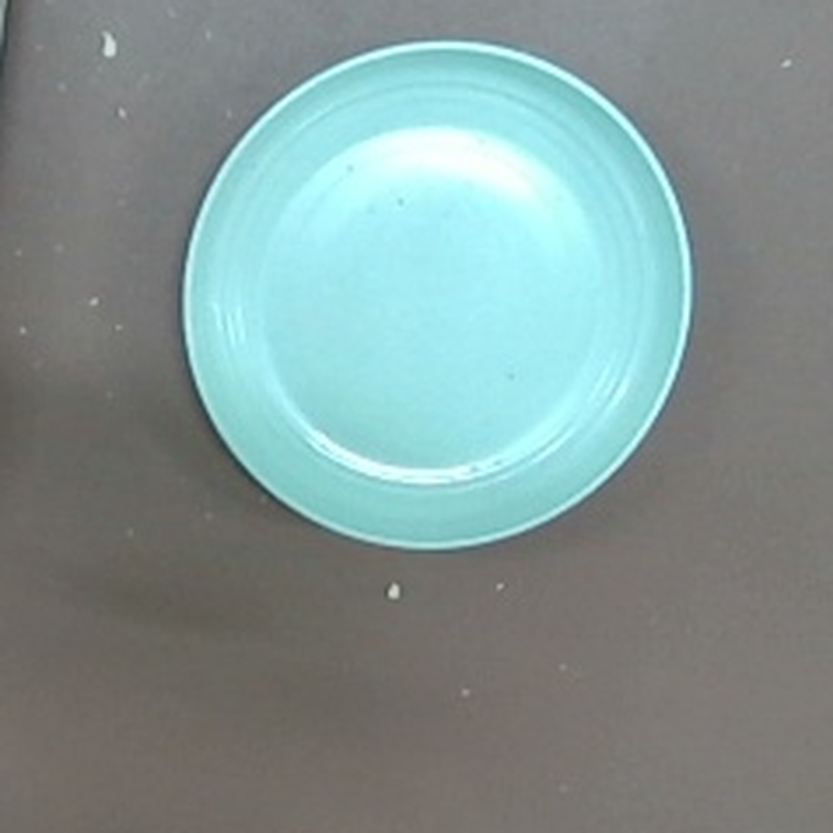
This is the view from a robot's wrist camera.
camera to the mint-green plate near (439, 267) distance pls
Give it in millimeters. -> Maybe 545 mm.
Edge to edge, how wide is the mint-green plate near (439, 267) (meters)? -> About 0.197 m.
